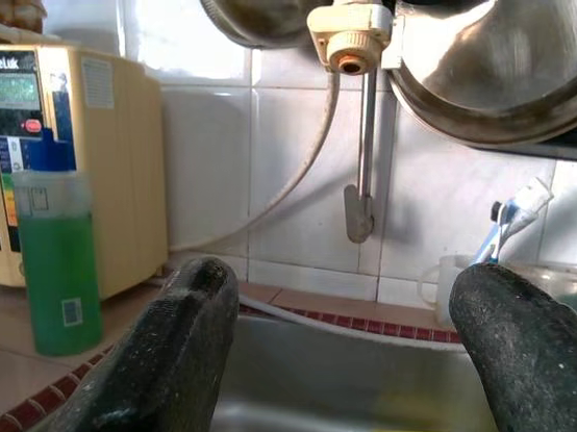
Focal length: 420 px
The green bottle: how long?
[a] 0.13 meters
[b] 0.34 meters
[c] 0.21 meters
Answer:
c
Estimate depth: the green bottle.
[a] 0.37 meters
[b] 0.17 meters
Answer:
a
